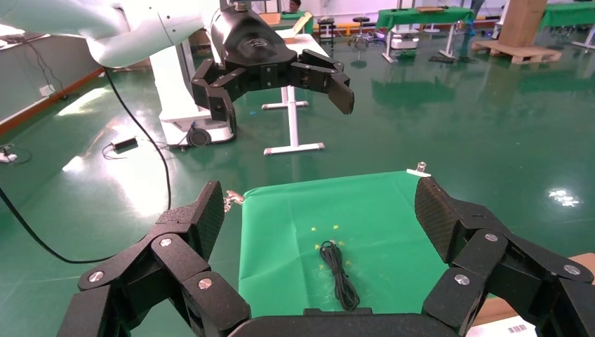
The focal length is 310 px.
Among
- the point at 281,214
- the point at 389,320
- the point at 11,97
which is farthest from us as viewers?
the point at 11,97

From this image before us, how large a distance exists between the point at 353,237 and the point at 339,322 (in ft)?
2.345

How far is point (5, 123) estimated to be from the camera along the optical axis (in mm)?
2447

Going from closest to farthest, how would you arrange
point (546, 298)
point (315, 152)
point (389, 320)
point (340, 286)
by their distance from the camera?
1. point (389, 320)
2. point (546, 298)
3. point (340, 286)
4. point (315, 152)

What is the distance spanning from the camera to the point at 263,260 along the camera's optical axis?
696 millimetres

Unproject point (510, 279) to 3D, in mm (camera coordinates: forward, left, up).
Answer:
(92, -64, -33)

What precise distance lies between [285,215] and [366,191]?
0.260 metres

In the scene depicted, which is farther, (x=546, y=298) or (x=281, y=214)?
(x=281, y=214)

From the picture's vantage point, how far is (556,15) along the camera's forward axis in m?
3.250

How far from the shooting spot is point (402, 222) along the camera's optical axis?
0.797 m

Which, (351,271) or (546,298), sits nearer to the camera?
(546,298)

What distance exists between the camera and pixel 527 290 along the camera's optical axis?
90 millimetres

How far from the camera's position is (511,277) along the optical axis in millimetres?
92

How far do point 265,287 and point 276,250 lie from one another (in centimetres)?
10.2

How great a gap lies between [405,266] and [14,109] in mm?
3308

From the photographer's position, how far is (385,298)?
2.030 ft

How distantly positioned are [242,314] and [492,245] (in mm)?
77

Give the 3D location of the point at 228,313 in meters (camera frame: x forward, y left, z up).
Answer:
(0.072, 0.017, -0.034)

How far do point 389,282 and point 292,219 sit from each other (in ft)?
0.943

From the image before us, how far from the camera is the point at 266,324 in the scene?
66mm

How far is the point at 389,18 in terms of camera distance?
10.651 ft

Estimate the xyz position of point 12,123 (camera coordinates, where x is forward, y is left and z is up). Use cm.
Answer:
(251.2, 237.3, 39.8)

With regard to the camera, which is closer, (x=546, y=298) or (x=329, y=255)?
(x=546, y=298)
